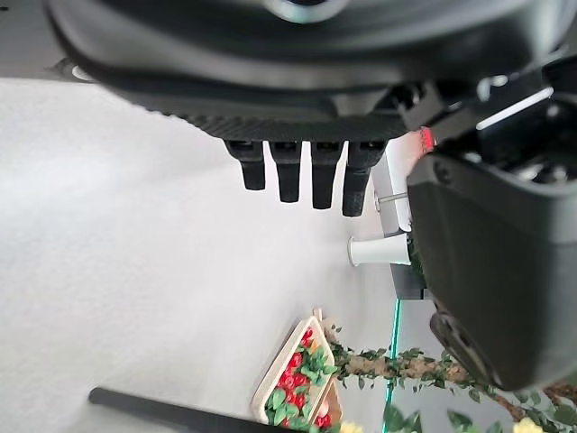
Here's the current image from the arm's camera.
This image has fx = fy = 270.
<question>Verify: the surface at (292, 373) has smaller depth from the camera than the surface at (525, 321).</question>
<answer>No</answer>
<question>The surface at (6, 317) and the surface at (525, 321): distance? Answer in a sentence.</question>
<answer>The 3D distance between the surface at (6, 317) and the surface at (525, 321) comes to 26.4 inches.</answer>
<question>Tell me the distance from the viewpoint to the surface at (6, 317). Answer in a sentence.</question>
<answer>The scene depth at the surface at (6, 317) is 17.2 inches.</answer>
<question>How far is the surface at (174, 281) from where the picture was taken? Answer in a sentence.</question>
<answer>Looking through the camera, the surface at (174, 281) is about 29.1 inches away.</answer>
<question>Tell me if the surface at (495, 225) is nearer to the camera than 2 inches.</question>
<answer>No</answer>
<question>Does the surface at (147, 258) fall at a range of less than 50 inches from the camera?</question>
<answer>Yes</answer>
